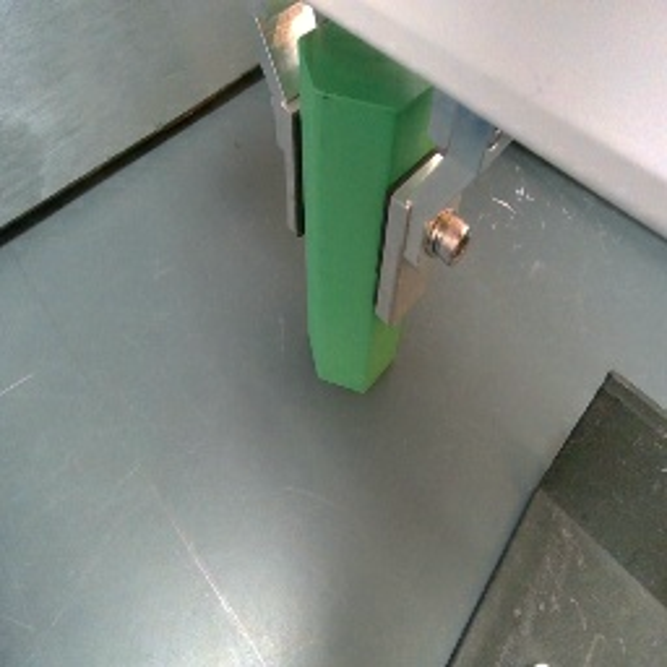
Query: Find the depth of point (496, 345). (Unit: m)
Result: 0.187
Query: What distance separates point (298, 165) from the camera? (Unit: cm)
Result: 13.8
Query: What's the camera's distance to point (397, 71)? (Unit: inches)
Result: 4.3
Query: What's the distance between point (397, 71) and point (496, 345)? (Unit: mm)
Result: 112
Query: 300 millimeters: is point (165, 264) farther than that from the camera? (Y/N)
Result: N.
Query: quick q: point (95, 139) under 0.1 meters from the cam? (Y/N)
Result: N.
